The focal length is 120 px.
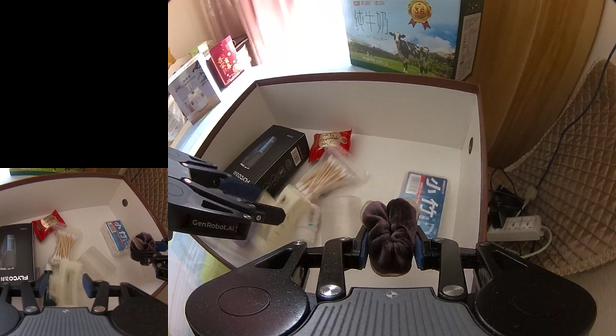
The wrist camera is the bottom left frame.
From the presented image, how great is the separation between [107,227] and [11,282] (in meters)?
0.227

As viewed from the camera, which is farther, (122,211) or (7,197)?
(122,211)

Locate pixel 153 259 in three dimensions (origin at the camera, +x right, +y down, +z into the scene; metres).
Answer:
(0.108, 0.012, 0.154)

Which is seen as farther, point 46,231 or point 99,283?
point 46,231

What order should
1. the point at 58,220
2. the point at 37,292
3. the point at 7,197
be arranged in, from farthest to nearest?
the point at 58,220 → the point at 7,197 → the point at 37,292

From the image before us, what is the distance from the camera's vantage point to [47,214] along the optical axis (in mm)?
265

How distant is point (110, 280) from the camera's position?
0.824 ft

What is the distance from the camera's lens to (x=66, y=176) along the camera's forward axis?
0.184 metres

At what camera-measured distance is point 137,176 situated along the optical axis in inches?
19.30

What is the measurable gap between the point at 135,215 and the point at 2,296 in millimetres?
295

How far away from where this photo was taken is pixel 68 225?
0.887 feet

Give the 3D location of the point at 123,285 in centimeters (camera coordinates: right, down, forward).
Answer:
(3.5, 2.9, 9.7)

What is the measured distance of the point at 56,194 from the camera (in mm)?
217

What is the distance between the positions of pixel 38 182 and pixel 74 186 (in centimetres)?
7.6

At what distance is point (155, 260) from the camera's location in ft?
0.498

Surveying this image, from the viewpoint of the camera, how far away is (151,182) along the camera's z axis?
1.471ft

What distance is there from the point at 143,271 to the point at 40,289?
0.275 m

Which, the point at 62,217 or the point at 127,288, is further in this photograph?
the point at 62,217

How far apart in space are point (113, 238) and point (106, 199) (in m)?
0.127

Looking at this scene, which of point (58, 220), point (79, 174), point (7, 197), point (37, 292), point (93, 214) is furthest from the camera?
point (93, 214)

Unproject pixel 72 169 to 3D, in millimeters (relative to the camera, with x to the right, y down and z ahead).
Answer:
(-29, -275, 318)

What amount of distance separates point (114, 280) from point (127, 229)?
0.142 metres

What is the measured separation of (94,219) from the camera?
0.302 metres
